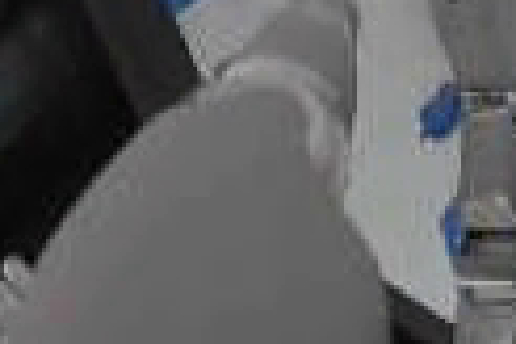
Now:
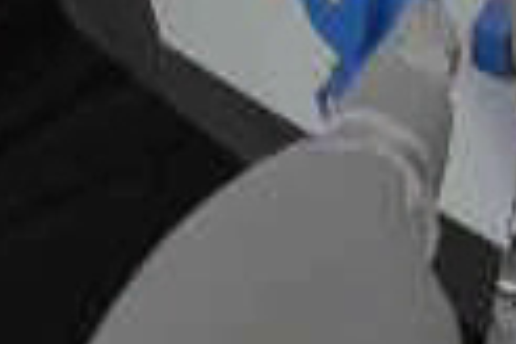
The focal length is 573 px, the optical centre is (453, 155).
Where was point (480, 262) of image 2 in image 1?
out of view
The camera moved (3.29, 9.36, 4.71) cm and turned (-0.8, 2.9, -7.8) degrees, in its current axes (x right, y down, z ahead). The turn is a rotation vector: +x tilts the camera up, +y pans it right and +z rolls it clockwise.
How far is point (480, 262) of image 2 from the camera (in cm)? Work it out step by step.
In image 1: out of view, so can't triangulate
Depth ≈ 23.0 cm
